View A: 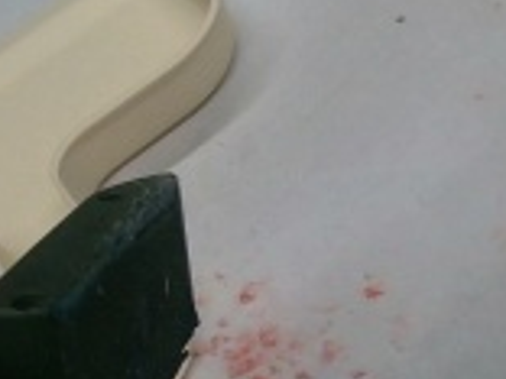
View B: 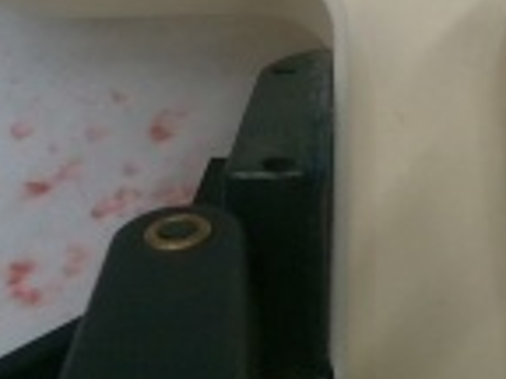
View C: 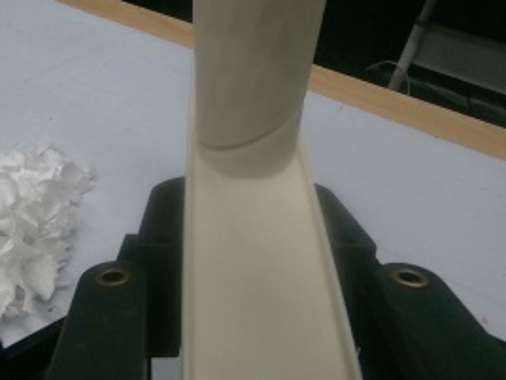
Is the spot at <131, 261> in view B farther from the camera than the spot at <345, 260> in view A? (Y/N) N.
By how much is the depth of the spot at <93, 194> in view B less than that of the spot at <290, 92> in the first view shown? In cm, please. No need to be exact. 8 cm.
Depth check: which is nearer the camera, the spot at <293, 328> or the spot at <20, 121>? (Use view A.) The spot at <293, 328>.
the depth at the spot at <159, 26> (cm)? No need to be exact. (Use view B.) 15 cm.
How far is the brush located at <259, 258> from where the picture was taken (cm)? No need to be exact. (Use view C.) 8 cm.
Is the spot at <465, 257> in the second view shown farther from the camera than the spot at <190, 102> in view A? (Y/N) N.
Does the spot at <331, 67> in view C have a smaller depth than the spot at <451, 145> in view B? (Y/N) N.
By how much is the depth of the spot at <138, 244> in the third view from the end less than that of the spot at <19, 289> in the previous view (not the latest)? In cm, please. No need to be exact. 5 cm.
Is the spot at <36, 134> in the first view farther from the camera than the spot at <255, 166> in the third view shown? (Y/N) Y.
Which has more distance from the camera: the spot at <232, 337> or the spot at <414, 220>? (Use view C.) The spot at <414, 220>.
